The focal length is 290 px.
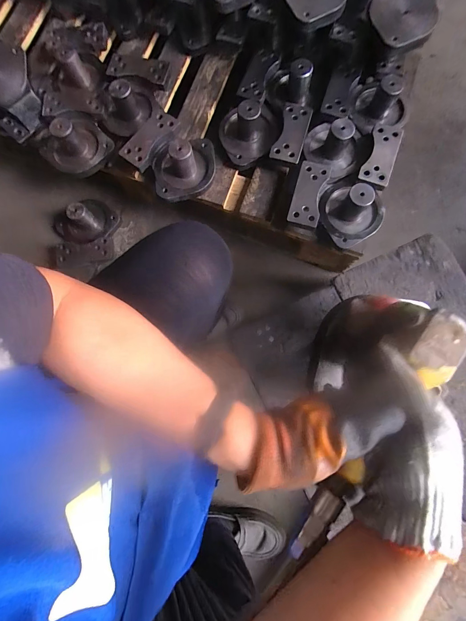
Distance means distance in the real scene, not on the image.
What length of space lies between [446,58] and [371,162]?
61.9 cm

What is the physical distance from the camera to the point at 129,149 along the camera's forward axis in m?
0.644

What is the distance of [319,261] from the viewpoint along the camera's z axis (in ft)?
2.401

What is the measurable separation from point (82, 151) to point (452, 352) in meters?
0.817

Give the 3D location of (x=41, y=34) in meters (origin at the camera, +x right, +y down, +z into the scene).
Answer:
(-0.512, -0.737, 0.767)

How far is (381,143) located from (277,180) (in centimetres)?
23.5

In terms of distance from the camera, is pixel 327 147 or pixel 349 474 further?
pixel 327 147

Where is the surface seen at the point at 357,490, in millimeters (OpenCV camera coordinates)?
(101, 145, 232)

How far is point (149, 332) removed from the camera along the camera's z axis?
24.9cm

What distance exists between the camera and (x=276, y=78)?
2.253 feet

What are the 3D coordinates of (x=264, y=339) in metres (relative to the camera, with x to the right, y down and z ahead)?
(0.047, 0.043, 0.429)

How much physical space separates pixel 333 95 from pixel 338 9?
15.1 cm

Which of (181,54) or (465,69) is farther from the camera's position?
(465,69)

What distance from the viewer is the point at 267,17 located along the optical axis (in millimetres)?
647

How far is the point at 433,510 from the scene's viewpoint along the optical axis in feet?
0.653

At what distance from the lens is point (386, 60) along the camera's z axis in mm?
653

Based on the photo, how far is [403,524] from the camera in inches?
7.99

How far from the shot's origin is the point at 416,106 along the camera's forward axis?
0.855 metres

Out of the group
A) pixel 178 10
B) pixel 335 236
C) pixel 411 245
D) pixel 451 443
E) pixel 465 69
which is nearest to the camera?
pixel 451 443

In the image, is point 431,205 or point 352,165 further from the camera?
point 431,205

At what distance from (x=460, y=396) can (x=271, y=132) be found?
0.635m

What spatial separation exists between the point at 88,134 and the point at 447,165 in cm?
97.6

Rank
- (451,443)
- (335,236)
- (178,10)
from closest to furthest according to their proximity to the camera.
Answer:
1. (451,443)
2. (335,236)
3. (178,10)
